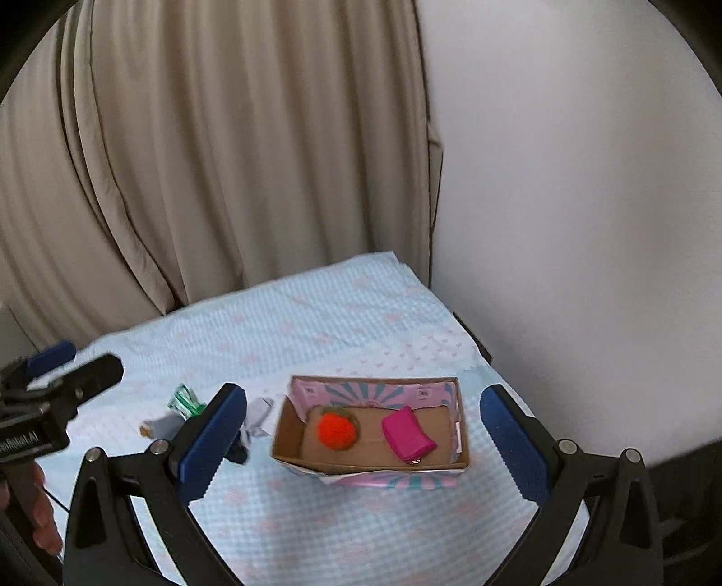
The range from the camera to the spot at pixel [214, 128] is 24.2 inches.
The spot at pixel [214, 128] lies at a distance from the spot at pixel [579, 180] of about 36.5 inches.
From where the picture was taken, the spot at pixel [551, 145] is about 14.2 inches away.
The scene depth at the spot at pixel [579, 180] is 13.2 inches.
distance from the spot at pixel [414, 391] to the spot at pixel [224, 188] is roughly 31.5 inches
